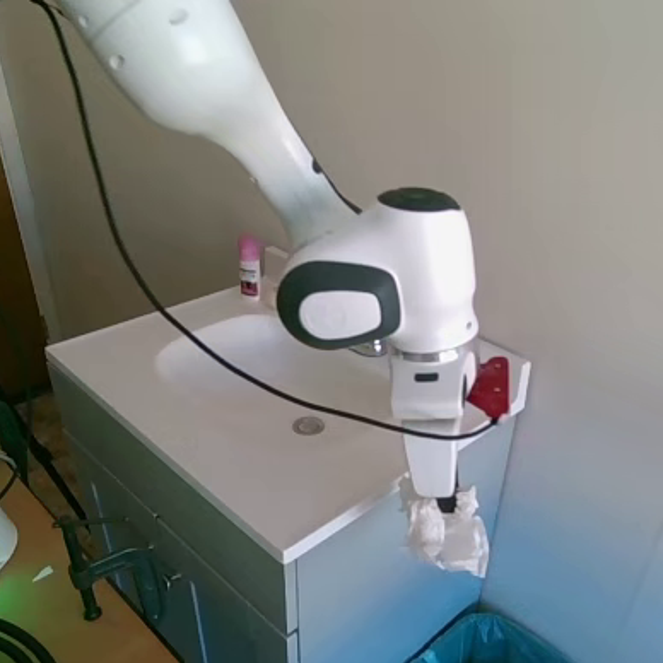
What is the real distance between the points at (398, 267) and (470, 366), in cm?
11.6
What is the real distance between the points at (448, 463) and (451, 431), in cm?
3.1
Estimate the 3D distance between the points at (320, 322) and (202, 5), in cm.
24.8
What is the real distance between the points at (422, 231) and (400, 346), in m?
0.11
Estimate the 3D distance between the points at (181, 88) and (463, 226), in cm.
24.5
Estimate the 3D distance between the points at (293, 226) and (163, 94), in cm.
19.5
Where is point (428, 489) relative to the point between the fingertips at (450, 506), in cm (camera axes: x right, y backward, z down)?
-3.8, 13.4, -3.5
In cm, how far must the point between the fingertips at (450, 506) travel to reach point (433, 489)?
14.4
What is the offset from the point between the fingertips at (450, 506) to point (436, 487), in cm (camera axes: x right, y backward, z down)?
-3.0, 13.7, -3.7
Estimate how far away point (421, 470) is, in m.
0.61
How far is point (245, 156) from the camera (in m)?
0.62
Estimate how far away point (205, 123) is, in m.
0.54
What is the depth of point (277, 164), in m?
0.63
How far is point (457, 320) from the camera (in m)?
0.60
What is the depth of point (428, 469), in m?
0.60
